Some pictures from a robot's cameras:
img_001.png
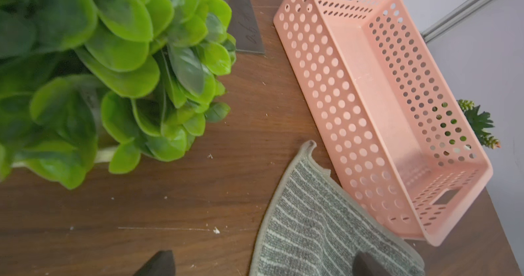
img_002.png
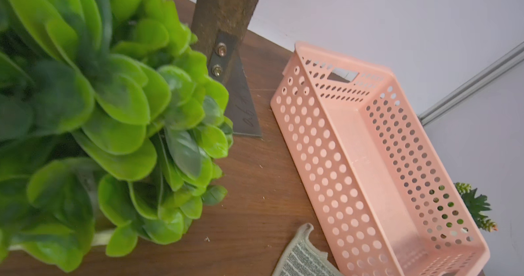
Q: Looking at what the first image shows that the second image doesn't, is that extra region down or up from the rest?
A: Down
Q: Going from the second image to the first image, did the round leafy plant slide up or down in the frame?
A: Up
